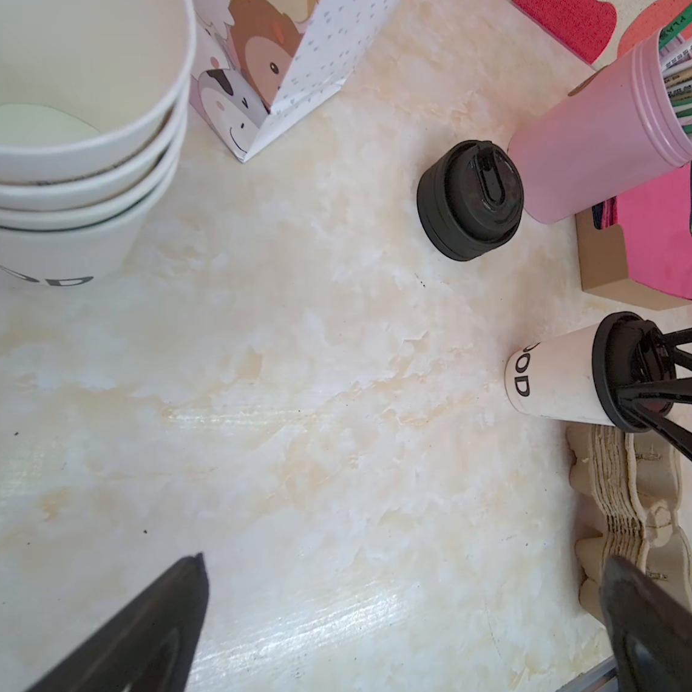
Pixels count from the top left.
Q: from the fingertips, is the pink tumbler @ (607, 141) under 0.86m away
A: Yes.
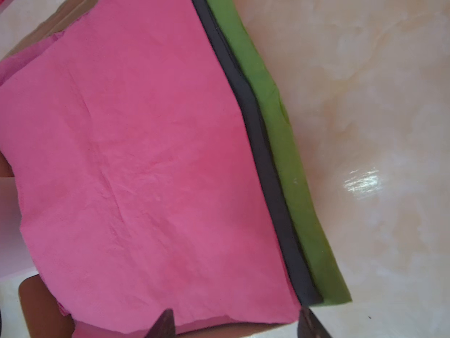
Q: from the fingertips, is the pink napkin @ (112, 108) under 0.3m away
A: Yes.
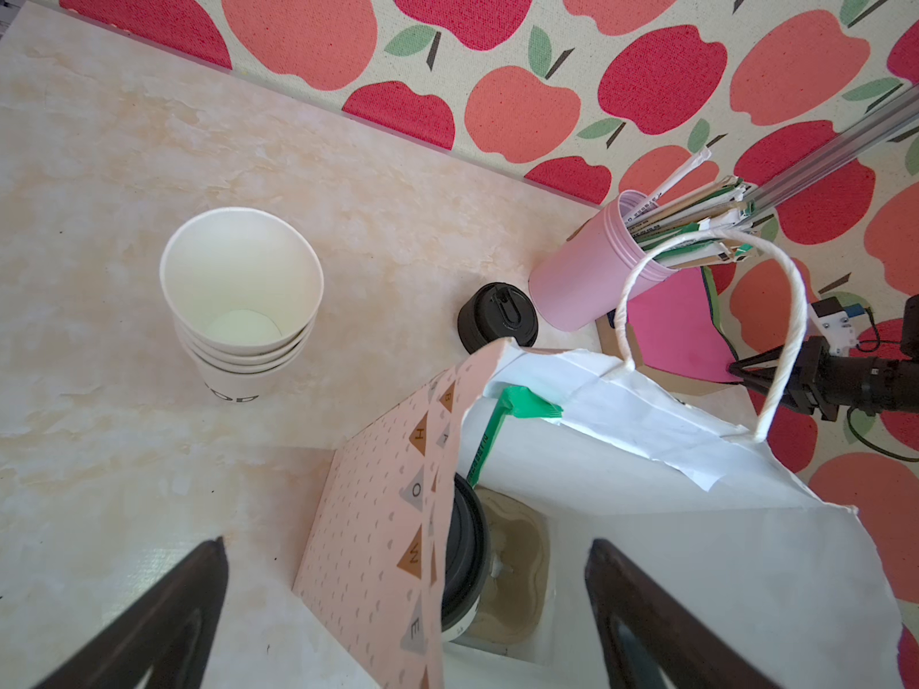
Q: from the fingertips, is the pink holder @ (576, 283) under 0.2m away
A: No.
